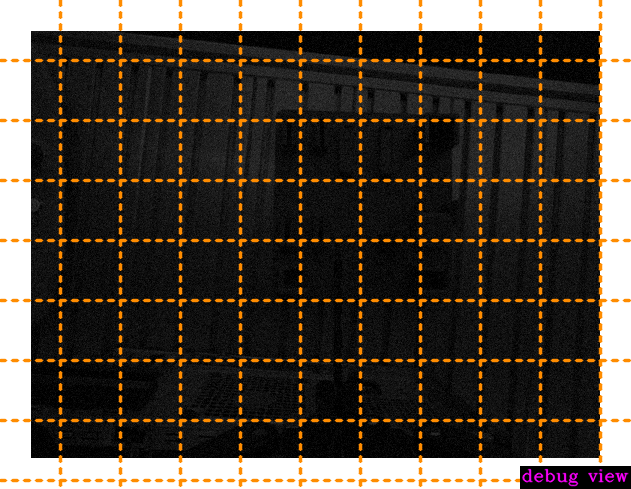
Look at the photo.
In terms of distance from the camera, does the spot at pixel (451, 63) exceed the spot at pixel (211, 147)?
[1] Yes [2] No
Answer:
1
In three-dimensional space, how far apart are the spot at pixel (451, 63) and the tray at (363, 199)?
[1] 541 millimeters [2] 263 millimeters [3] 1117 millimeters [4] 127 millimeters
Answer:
3
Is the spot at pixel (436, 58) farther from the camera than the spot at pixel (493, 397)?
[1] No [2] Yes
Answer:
2
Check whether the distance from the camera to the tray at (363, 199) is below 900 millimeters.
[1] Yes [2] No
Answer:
1
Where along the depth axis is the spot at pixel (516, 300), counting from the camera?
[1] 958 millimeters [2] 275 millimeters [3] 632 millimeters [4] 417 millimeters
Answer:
4
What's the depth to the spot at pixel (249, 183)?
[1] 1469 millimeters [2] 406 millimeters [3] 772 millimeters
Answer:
2
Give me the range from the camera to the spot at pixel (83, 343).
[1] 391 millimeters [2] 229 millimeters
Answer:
1
